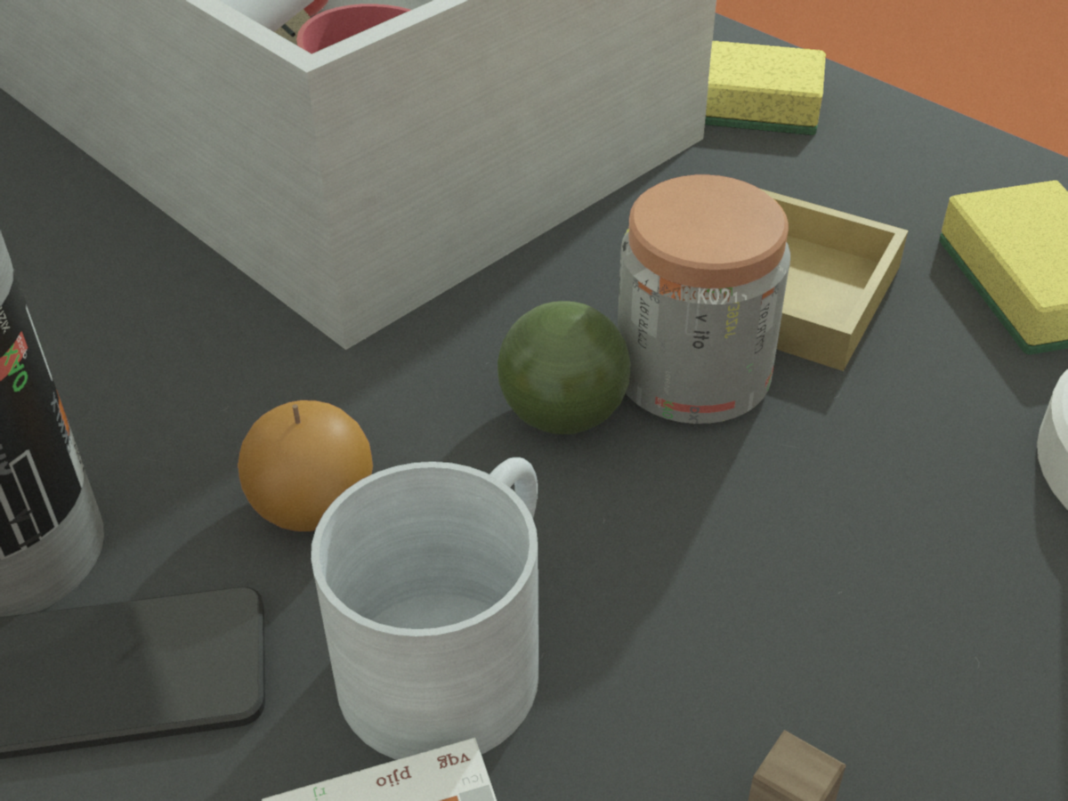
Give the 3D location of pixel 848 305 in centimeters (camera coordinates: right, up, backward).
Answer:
(17.7, 5.3, -74.3)

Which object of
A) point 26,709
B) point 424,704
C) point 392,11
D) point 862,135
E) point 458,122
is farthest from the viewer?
point 862,135

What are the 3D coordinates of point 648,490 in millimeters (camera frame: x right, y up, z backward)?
(56, -44, -646)

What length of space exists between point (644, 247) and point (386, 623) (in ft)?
0.689

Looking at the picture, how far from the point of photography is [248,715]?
1.796 ft

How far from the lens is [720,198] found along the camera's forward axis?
0.644m

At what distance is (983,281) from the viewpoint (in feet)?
2.445

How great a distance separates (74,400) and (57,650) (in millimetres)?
169

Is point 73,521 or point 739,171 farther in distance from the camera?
point 739,171

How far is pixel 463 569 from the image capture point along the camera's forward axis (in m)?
0.581

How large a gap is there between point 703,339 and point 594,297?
0.134 metres

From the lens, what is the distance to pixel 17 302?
52.4 centimetres

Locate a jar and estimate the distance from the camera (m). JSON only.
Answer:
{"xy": [702, 296], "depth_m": 0.617}

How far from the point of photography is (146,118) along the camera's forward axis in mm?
767

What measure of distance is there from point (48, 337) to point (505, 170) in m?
0.271

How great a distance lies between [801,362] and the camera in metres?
0.713

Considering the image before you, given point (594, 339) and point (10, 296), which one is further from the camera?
point (594, 339)

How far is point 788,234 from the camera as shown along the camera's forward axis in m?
0.789
